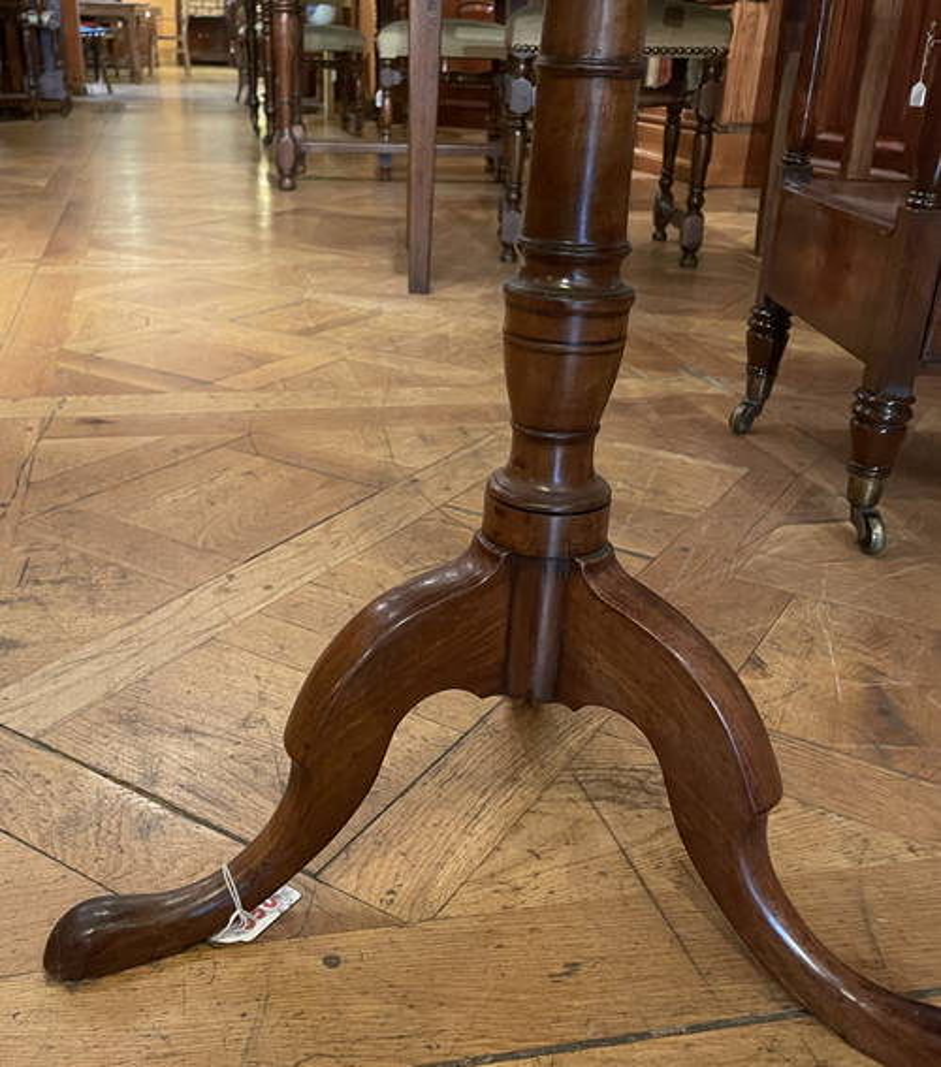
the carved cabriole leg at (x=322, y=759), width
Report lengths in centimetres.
4.9 cm.
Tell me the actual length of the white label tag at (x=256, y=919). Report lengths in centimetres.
4.8 cm.
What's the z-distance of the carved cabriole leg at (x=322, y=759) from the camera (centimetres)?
75.3 cm.
